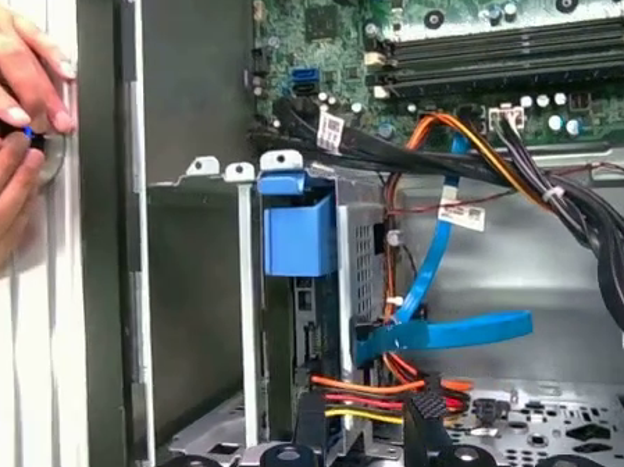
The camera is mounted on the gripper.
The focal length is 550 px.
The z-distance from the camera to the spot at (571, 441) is 0.27 metres.
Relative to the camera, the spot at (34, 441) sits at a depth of 0.47 metres.
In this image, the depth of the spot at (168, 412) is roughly 0.26 metres.
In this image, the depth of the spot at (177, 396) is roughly 0.27 metres.
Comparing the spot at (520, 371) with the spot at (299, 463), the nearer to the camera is the spot at (299, 463).
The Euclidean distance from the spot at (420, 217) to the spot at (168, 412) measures 0.19 metres.
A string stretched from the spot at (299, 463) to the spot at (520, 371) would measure 0.27 metres.
